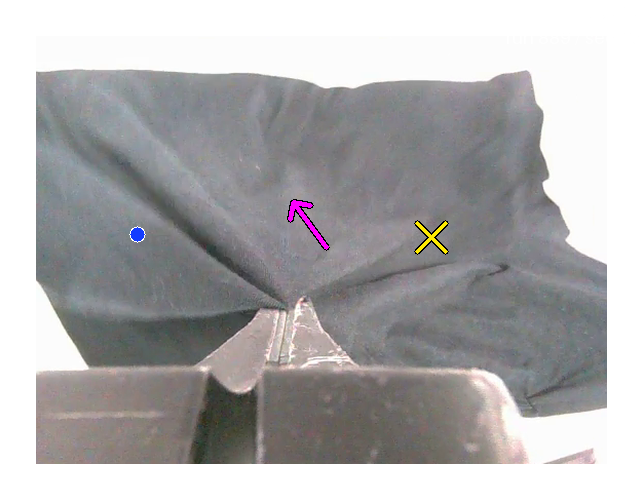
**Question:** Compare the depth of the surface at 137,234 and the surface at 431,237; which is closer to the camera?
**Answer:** The surface at 137,234.

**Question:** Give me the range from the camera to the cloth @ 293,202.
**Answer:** 31.3 cm.

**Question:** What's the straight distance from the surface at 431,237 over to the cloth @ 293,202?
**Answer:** 12.1 cm.

